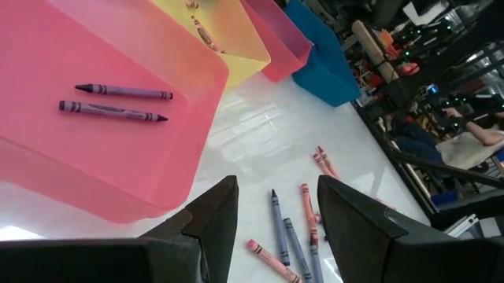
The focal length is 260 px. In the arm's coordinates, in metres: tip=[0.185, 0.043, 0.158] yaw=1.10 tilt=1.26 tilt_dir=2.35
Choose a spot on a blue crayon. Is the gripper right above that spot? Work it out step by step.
Blue crayon: pixel (277, 215)
Where the gripper would land: (127, 271)
Offset right in the picture ≈ 0.151 m
Offset up in the picture ≈ 0.098 m
Picture right, in the arm's axes = (cos(yaw), sin(yaw)) = (cos(1.10), sin(1.10)) = (0.454, 0.891)
Picture up, in the arm's axes = (-sin(yaw), cos(yaw)) = (-0.891, 0.454)
Move = offset right * picture right + offset up * picture up = 0.151 * (0.454, 0.891) + 0.098 * (-0.891, 0.454) = (-0.019, 0.179) m
New position = tip + move = (0.185, 0.043) + (-0.019, 0.179) = (0.166, 0.222) m
Length of the move = sqrt((-0.019)^2 + 0.179^2) = 0.180 m
Lined up (within 0.02 m)? 0.180 >= 0.02, so no
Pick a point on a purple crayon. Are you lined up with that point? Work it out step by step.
Purple crayon: pixel (68, 106)
Where the gripper would land: (127, 271)
Offset right in the picture ≈ -0.093 m
Offset up in the picture ≈ 0.102 m
Picture right, in the arm's axes = (cos(yaw), sin(yaw)) = (cos(1.10), sin(1.10)) = (0.454, 0.891)
Picture up, in the arm's axes = (-sin(yaw), cos(yaw)) = (-0.891, 0.454)
Move = offset right * picture right + offset up * picture up = -0.093 * (0.454, 0.891) + 0.102 * (-0.891, 0.454) = (-0.133, -0.037) m
New position = tip + move = (0.185, 0.043) + (-0.133, -0.037) = (0.052, 0.006) m
Length of the move = sqrt((-0.133)^2 + (-0.037)^2) = 0.138 m
Lined up (within 0.02 m)? 0.138 >= 0.02, so no
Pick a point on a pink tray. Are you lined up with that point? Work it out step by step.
Pink tray: pixel (111, 165)
Where the gripper would land: (127, 271)
Offset right in the picture ≈ -0.043 m
Offset up in the picture ≈ 0.073 m
Picture right, in the arm's axes = (cos(yaw), sin(yaw)) = (cos(1.10), sin(1.10)) = (0.454, 0.891)
Picture up, in the arm's axes = (-sin(yaw), cos(yaw)) = (-0.891, 0.454)
Move = offset right * picture right + offset up * picture up = -0.043 * (0.454, 0.891) + 0.073 * (-0.891, 0.454) = (-0.085, -0.005) m
New position = tip + move = (0.185, 0.043) + (-0.085, -0.005) = (0.100, 0.038) m
Length of the move = sqrt((-0.085)^2 + (-0.005)^2) = 0.085 m
Lined up (within 0.02 m)? 0.085 >= 0.02, so no
